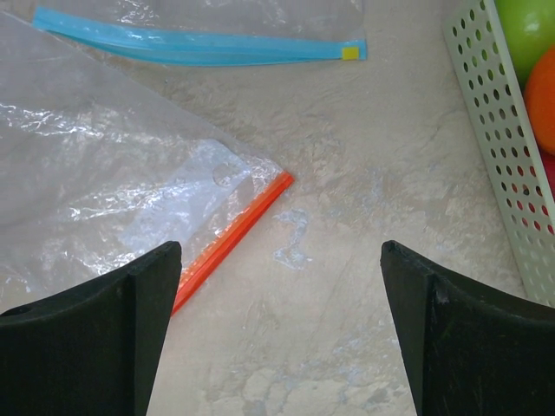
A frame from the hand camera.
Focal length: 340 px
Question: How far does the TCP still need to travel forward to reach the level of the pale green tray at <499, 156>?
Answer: approximately 12.6 cm

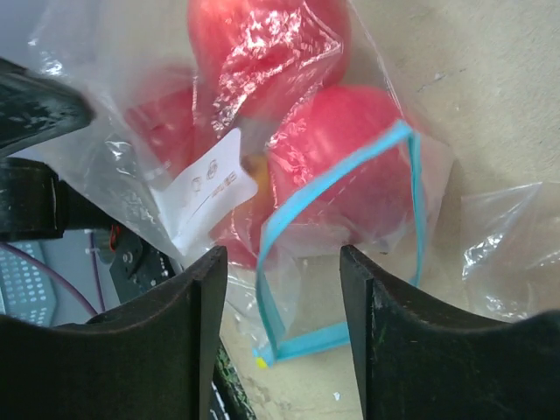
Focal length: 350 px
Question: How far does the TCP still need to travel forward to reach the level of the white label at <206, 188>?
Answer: approximately 3.0 cm

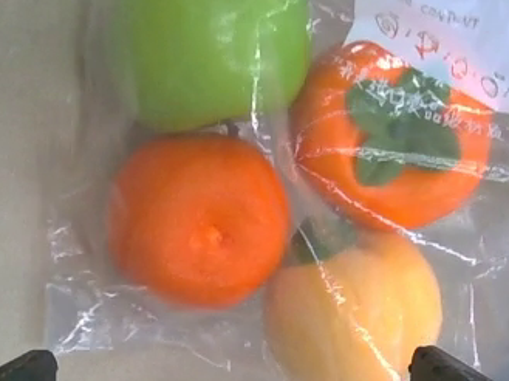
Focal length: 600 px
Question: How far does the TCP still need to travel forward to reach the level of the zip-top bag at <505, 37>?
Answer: approximately 14.0 cm

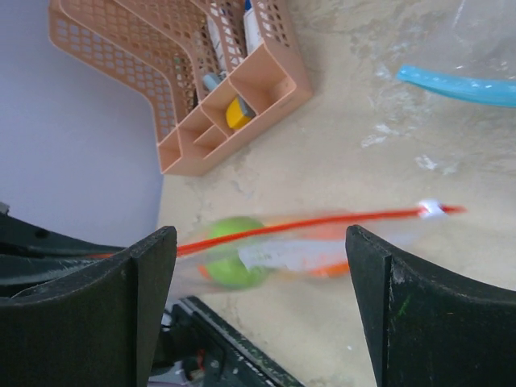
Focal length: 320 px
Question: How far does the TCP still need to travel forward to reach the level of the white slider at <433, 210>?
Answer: approximately 13.1 cm

